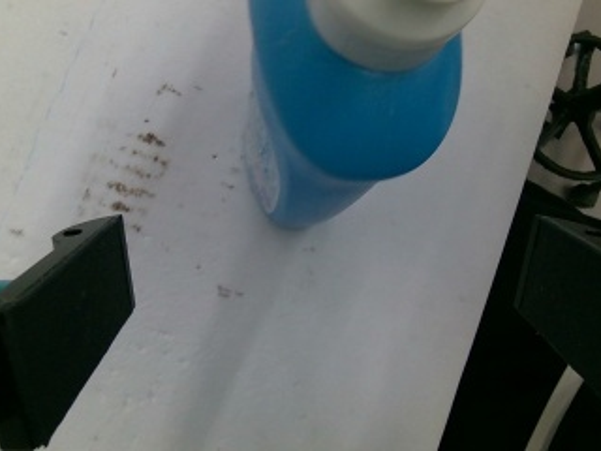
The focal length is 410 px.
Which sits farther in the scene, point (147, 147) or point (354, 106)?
point (147, 147)

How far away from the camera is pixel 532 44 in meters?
0.289

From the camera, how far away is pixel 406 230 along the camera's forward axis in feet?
0.877

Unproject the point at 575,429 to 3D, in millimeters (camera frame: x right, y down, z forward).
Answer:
(196, 146, 295)

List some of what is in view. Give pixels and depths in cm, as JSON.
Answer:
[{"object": "mat", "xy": [200, 357], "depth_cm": 24.3}, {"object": "bottle", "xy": [350, 113], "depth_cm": 9.7}]

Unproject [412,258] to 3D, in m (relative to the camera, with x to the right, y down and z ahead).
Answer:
(0.072, 0.021, 0.267)

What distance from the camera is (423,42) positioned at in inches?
3.21

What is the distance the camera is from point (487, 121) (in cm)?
28.0

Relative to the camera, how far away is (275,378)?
24.9cm

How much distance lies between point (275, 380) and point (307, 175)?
167 millimetres

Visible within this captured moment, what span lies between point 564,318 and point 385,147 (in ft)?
0.177

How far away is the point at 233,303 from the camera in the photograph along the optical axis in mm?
248

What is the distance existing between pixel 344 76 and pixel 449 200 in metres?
0.201

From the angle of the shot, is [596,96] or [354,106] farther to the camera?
[596,96]

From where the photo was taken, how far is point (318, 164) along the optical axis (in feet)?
0.349

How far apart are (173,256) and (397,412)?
0.171 meters

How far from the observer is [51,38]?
243mm
